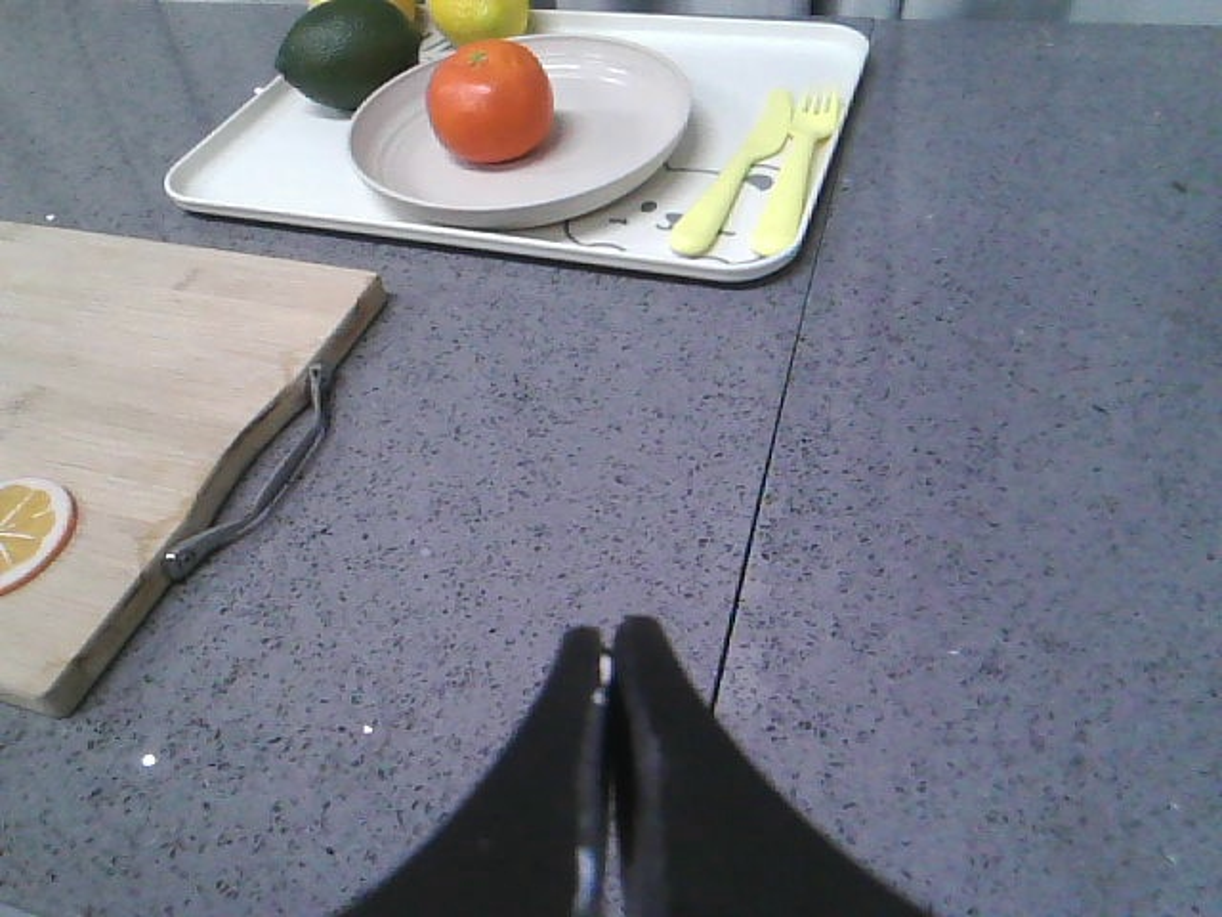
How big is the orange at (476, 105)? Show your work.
Real size ≈ 6.9 cm
Edges: (430, 121), (548, 82)
Size in pixels = √((548 − 430)² + (121 − 82)²) = 124 px
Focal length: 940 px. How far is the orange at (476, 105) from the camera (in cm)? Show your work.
Distance from the camera = focal length × real size ÷ size in pixels = 940 × 6.9 ÷ 124 = 52.3 cm
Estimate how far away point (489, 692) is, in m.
0.321
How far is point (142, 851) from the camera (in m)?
0.295
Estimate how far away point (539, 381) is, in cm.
42.7
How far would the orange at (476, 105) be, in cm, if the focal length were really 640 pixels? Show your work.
Distance from the camera = focal length × real size ÷ size in pixels = 640 × 6.9 ÷ 124 = 35.6 cm
